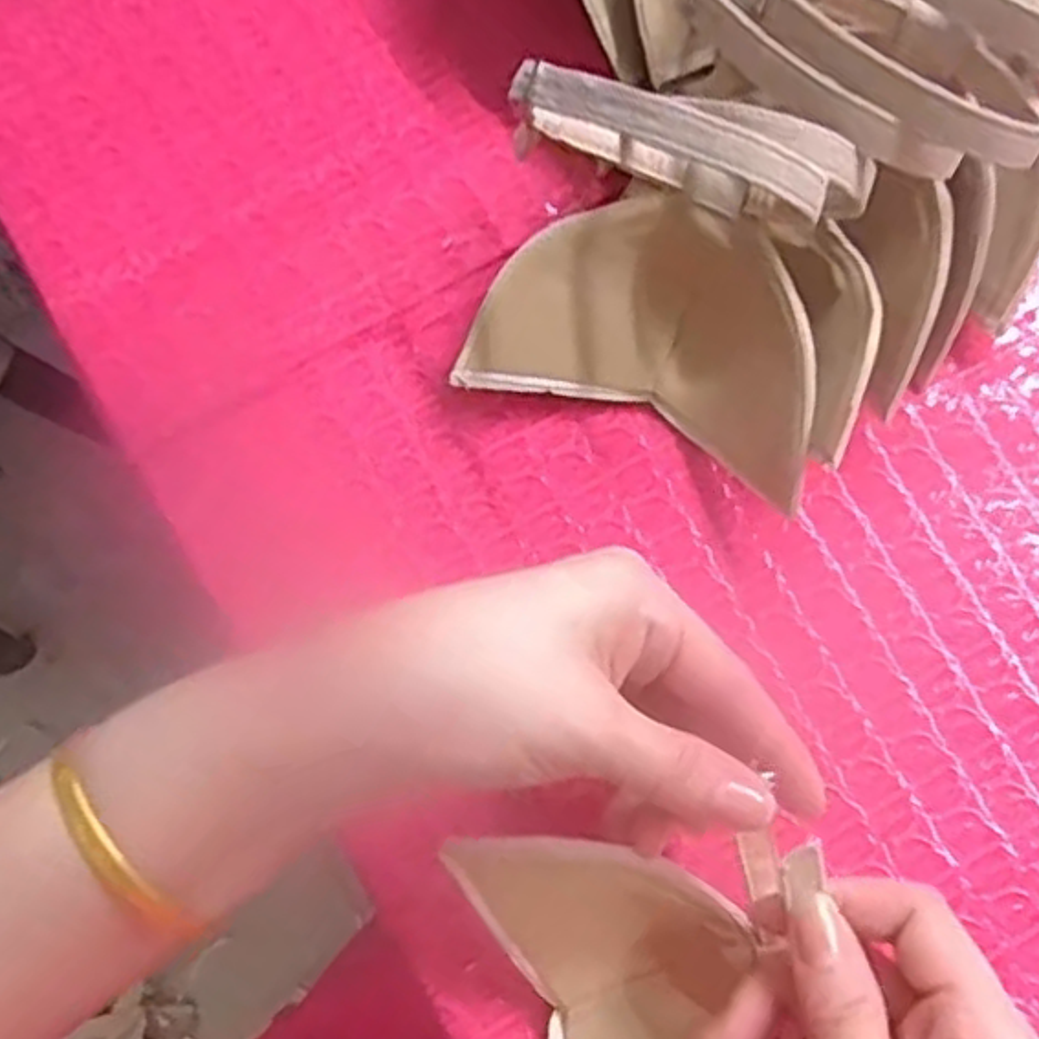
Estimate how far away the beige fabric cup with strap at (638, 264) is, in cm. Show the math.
Edges: (518, 146), (858, 253)
Actual size ≈ 10.3 cm
Apparent size = √((858 - 518)² + (253 - 146)²) = 356 px
Focal length ≈ 1030 px
Distance from the camera = focal length × actual size / apparent size = 1030 × 10.3 / 356 = 29.8 cm
